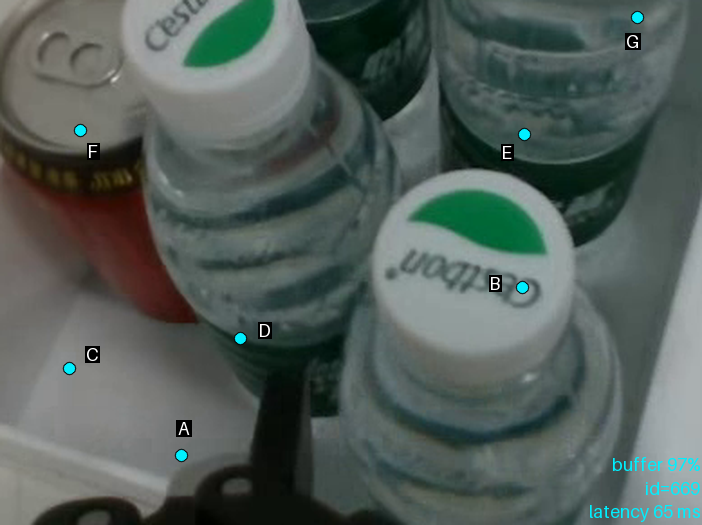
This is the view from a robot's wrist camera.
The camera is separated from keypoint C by 0.360m.
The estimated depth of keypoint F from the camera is 0.267m.
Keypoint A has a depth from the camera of 0.346m.
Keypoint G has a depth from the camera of 0.233m.
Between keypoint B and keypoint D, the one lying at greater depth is keypoint D.
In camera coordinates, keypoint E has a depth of 0.262m.
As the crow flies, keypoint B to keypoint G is 0.103m.
